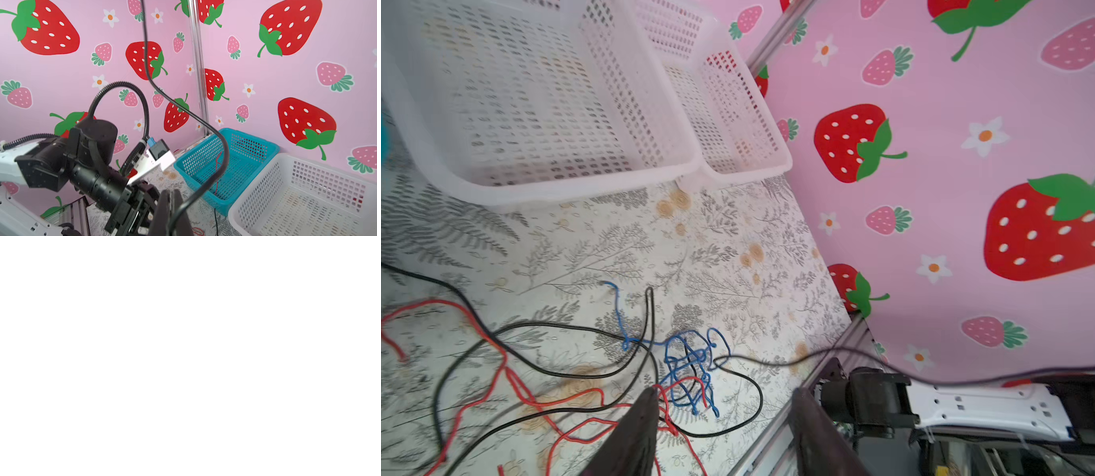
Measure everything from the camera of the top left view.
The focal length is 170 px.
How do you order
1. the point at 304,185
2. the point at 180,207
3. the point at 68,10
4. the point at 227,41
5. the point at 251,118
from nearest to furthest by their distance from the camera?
the point at 180,207, the point at 68,10, the point at 304,185, the point at 227,41, the point at 251,118

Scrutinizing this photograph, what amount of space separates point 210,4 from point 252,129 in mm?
582

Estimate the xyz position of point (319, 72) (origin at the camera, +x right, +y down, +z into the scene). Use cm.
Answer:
(40.2, -13.6, 55.2)

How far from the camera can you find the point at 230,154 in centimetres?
84.2

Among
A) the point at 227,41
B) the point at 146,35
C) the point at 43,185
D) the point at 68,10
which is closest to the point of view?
the point at 43,185

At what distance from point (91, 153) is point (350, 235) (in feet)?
2.158

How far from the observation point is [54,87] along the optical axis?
54.5 cm

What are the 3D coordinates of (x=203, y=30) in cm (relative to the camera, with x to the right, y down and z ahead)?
(7.2, -41.8, 83.2)

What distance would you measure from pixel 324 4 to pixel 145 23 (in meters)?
0.605

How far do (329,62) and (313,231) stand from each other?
44.7 centimetres

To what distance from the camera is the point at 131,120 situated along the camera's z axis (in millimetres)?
763

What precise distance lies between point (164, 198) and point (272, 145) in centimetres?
70.1

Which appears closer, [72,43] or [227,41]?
[72,43]

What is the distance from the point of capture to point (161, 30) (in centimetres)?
74.6

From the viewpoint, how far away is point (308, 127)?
2.086ft

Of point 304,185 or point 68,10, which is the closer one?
point 68,10

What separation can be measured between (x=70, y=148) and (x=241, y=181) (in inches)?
24.43

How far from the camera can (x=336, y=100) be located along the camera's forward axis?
54.9 centimetres

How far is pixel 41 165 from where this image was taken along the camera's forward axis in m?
0.244

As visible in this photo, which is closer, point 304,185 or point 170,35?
point 304,185

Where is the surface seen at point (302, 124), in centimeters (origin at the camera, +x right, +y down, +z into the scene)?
(40.3, 2.0, 64.9)

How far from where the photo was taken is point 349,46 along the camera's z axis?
482 mm

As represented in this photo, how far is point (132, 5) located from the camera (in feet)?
2.098
